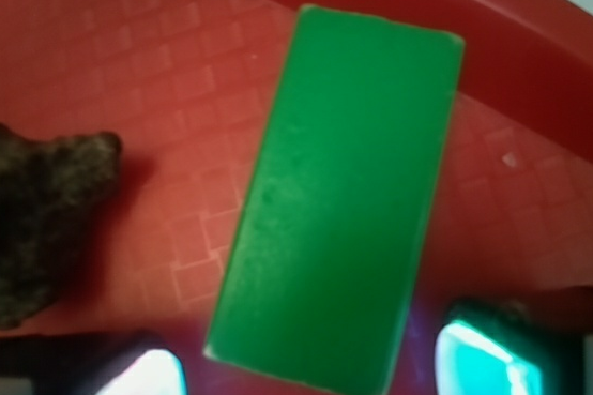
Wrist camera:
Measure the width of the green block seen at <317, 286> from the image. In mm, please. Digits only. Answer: 28
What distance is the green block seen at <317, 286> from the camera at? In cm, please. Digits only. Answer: 5.4
